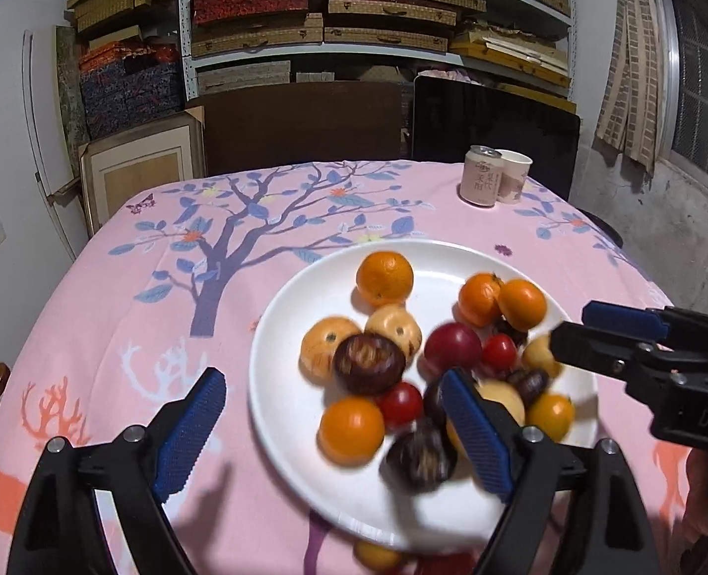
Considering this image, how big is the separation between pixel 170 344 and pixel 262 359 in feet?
0.350

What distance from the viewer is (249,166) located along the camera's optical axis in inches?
45.38

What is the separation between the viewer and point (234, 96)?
0.989m

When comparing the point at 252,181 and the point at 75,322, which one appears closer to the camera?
the point at 75,322

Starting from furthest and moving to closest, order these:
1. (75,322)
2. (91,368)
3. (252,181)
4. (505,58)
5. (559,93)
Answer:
(559,93), (505,58), (252,181), (75,322), (91,368)

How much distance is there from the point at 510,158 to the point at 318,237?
0.380 meters

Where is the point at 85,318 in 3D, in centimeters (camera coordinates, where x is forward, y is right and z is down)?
(22.3, -27.6, 3.1)

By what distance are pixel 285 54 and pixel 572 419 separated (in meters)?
1.376

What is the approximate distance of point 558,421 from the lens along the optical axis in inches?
5.62

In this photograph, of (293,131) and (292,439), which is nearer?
(292,439)

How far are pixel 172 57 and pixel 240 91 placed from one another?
43.6 centimetres

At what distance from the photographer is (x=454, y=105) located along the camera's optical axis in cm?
106.2

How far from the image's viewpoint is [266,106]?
40.95 inches

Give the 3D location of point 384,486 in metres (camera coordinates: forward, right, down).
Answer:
(0.148, 0.019, 0.114)

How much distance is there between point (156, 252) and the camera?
0.325m

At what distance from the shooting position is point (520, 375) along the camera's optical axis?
0.168m

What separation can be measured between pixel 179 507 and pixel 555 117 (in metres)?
1.812

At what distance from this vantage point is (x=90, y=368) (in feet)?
0.599

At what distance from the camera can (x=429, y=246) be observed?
290 mm

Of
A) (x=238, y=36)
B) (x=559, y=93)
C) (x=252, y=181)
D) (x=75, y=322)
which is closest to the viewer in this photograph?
(x=75, y=322)

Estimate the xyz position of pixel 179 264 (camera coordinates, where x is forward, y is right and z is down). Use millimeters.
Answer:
(310, -200, -28)

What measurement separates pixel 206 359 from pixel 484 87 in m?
1.401
